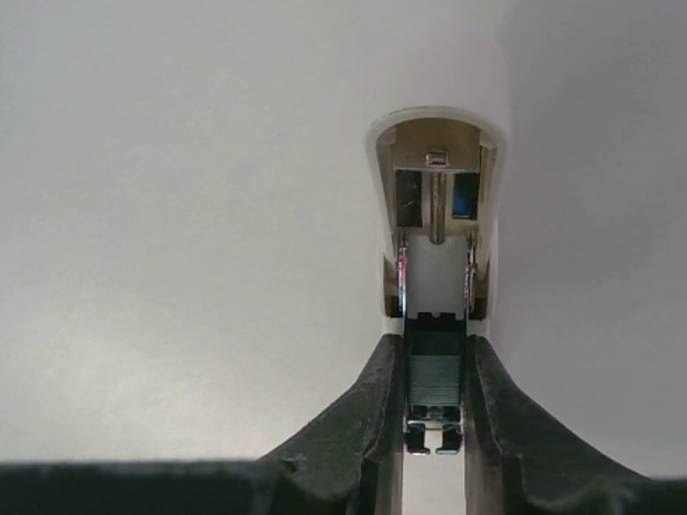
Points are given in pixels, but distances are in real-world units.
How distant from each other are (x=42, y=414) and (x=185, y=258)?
63 mm

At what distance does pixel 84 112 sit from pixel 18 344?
0.068 m

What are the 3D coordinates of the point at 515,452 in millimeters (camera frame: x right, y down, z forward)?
(23, 26, 76)

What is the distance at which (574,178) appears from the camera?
6.01 inches

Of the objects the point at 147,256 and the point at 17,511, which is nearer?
the point at 17,511

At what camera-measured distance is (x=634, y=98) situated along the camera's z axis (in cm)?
14.8

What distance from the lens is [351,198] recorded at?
0.163 meters

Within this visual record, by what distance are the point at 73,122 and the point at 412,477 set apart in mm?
134

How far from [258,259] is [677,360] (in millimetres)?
119

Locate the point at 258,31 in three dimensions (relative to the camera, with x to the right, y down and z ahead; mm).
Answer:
(-21, -58, 163)

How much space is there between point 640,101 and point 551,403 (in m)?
0.085

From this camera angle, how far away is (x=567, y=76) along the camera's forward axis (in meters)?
0.150

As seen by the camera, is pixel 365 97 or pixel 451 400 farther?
pixel 365 97

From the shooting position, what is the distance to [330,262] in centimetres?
16.6

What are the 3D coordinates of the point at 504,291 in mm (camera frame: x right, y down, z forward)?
(44, 9, 159)

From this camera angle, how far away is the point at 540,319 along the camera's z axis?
0.158 meters

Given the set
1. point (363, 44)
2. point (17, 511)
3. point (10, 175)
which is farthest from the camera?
point (10, 175)

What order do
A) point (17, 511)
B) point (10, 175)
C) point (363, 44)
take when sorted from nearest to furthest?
point (17, 511), point (363, 44), point (10, 175)

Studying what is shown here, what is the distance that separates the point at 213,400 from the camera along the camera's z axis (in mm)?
176

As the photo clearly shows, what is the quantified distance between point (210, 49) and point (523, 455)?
13.4 cm

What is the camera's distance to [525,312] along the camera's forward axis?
6.24 inches

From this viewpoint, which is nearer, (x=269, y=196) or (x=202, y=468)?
(x=202, y=468)

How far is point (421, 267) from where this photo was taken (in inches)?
5.08
